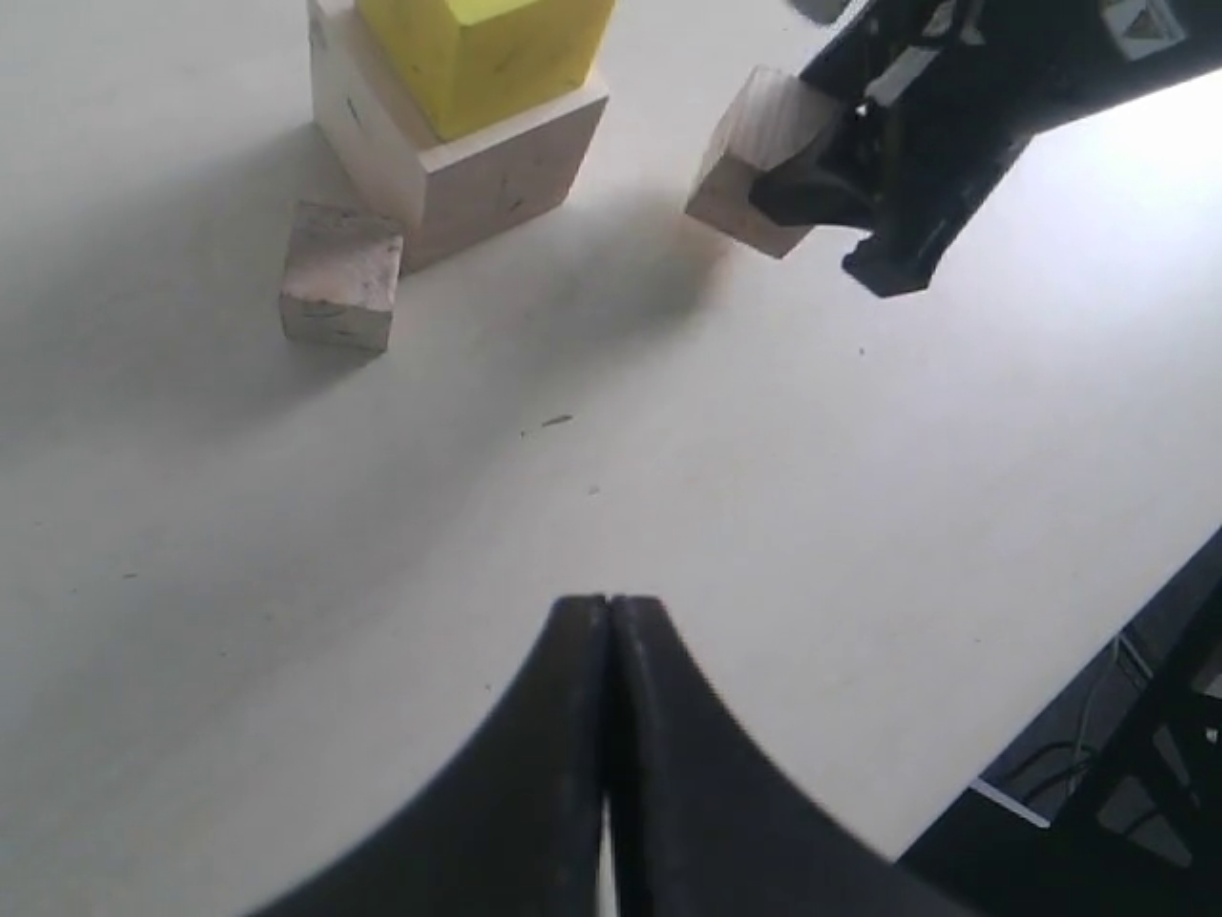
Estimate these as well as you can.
Which of the small cube at [346, 253] and the yellow cube at [478, 62] is at the greater distance from the camera? In terms of distance to the camera, between the small cube at [346, 253] and the yellow cube at [478, 62] the larger belongs to the small cube.
width of the small cube at [346, 253]? I need it in meters. Width-wise, the small cube at [346, 253] comes in at 0.039 m.
